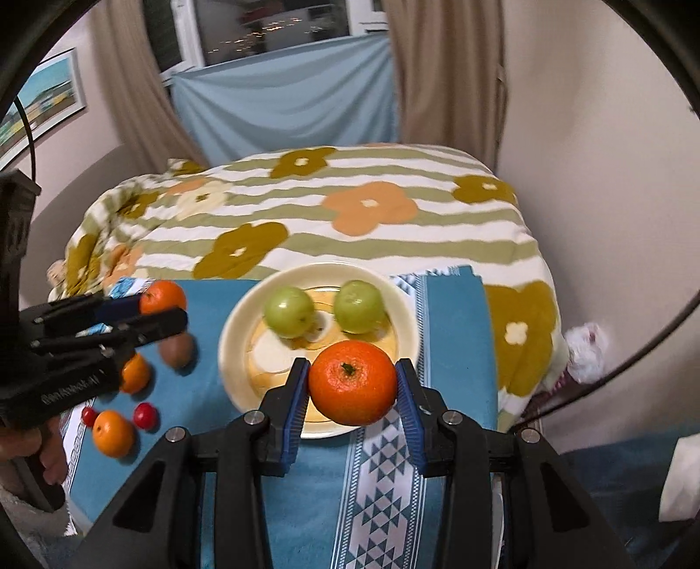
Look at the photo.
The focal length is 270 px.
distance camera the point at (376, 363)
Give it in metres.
0.107 m or so.

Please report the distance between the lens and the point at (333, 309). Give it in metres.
Roughly 0.269 m from the viewpoint.

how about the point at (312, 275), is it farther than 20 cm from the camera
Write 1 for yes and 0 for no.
1

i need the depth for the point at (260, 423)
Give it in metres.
0.075 m from the camera.

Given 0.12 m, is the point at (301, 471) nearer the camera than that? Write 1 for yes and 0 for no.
0

